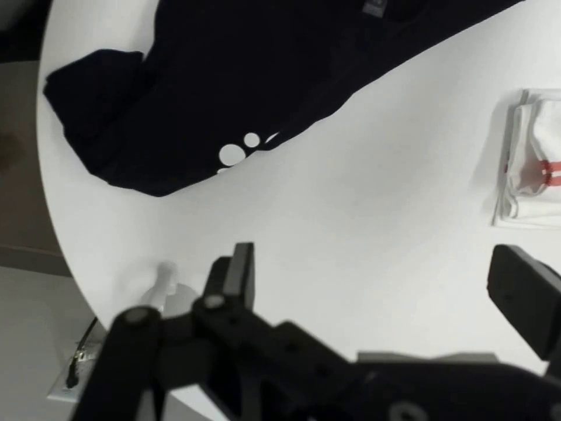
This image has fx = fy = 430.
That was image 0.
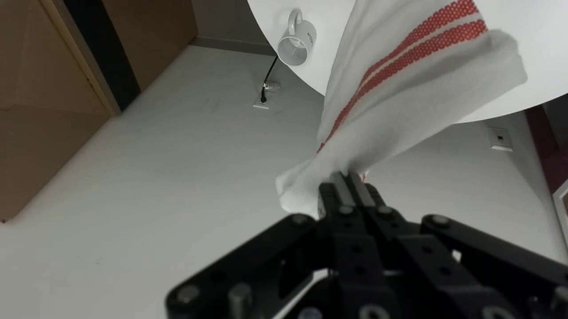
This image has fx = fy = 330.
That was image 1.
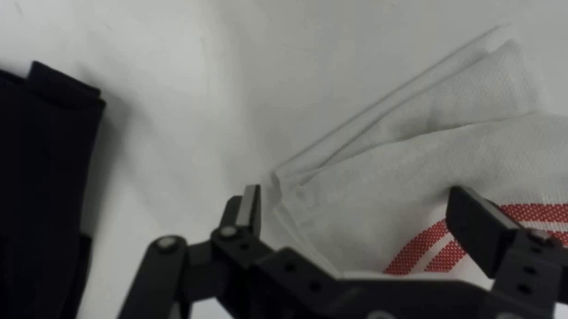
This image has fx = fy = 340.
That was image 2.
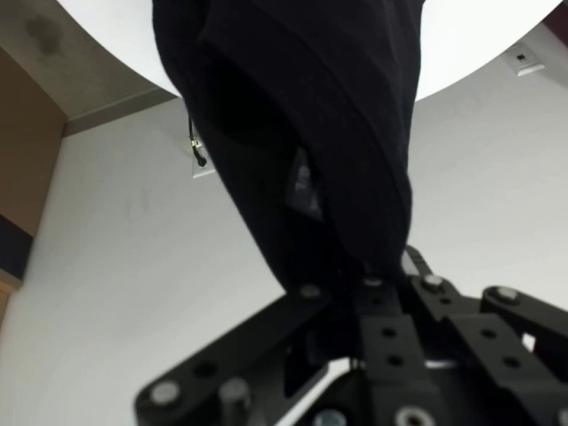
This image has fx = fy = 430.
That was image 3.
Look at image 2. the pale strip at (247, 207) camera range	136 millimetres
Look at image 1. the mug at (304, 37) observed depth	797 millimetres
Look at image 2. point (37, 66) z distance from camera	160 millimetres
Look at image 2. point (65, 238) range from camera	200 millimetres
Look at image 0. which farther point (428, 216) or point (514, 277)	point (428, 216)
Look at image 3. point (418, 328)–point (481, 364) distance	33 millimetres
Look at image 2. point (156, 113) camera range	199 millimetres
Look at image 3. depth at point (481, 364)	88 millimetres
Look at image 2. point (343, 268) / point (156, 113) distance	139 millimetres
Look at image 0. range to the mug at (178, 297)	521 millimetres
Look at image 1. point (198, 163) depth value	1212 millimetres
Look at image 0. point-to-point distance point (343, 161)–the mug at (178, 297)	255 millimetres
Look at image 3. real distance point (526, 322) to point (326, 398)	58 millimetres
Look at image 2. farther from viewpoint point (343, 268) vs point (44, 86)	point (343, 268)
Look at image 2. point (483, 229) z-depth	132 millimetres
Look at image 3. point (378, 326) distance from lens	100 millimetres
